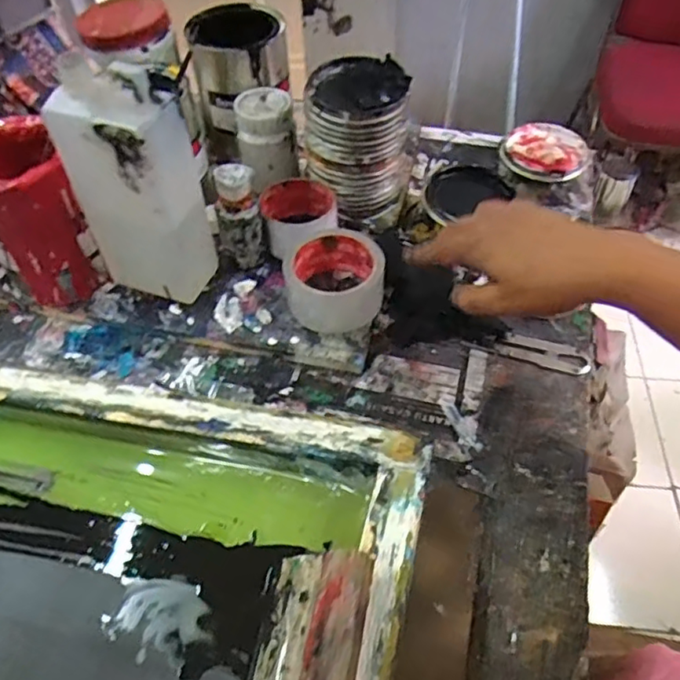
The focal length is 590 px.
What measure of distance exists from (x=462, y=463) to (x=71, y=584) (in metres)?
0.310

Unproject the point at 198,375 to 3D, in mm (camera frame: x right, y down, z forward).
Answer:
(-133, 34, 559)

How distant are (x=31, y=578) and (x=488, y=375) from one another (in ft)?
1.320

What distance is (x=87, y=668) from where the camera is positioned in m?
0.381

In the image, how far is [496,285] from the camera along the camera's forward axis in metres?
0.437

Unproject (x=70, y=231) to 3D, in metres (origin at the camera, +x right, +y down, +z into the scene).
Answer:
(-0.246, -0.099, 0.542)

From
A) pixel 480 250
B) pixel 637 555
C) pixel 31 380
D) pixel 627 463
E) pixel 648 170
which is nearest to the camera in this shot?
pixel 480 250

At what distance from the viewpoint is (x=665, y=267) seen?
392mm

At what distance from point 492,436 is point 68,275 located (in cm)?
42.5

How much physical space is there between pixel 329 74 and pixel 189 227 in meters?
0.210

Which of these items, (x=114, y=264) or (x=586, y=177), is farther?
(x=586, y=177)

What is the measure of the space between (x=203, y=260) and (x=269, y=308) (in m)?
0.090

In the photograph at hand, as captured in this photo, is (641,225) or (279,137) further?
(641,225)

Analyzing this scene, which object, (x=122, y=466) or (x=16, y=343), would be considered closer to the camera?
(x=122, y=466)

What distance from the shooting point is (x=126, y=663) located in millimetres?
379

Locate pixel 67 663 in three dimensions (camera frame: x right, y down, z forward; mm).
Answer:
(-176, 209, 384)

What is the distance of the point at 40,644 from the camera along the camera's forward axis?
15.54 inches

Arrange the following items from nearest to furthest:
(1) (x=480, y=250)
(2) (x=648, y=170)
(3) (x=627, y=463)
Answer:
(1) (x=480, y=250) → (3) (x=627, y=463) → (2) (x=648, y=170)

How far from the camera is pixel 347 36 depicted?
2.107 ft

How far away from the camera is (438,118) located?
2.121 meters

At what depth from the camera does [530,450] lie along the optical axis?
1.645ft

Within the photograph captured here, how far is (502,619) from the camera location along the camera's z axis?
1.390 ft

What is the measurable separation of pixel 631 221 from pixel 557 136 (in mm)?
1348
